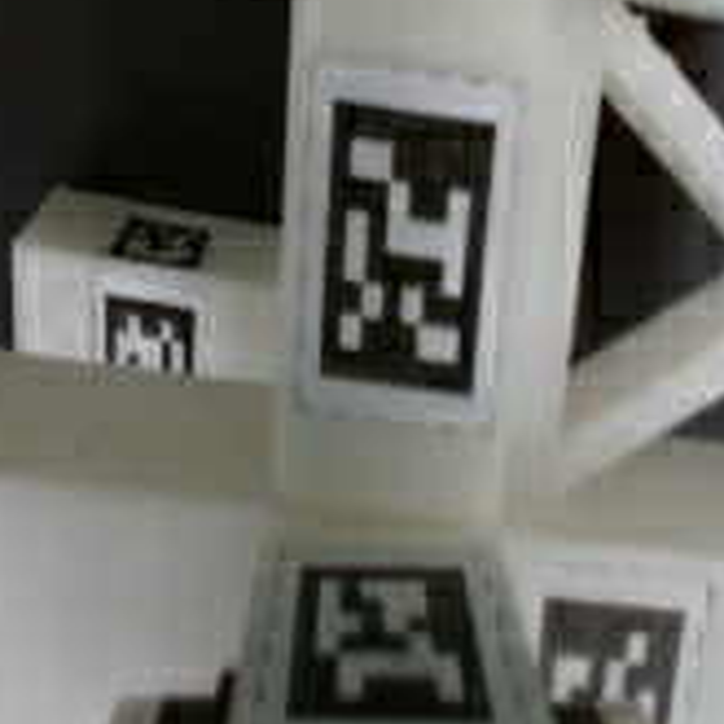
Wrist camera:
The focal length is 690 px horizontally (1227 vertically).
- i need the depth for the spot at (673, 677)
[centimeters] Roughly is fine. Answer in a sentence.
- Seen from the camera, the spot at (673, 677) lies at a depth of 10 cm.
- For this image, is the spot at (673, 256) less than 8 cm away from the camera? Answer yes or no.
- no
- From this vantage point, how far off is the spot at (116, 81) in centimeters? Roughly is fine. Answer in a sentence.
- The scene depth at the spot at (116, 81) is 17 cm.
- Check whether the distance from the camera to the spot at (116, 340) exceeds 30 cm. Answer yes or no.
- no
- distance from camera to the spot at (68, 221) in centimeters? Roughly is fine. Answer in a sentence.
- The range from the camera to the spot at (68, 221) is 16 cm.
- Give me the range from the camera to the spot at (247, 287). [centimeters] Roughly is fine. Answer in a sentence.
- Relative to the camera, the spot at (247, 287) sits at a depth of 16 cm.
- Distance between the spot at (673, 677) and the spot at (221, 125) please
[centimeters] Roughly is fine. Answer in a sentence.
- The segment joining the spot at (673, 677) and the spot at (221, 125) has a length of 13 cm.
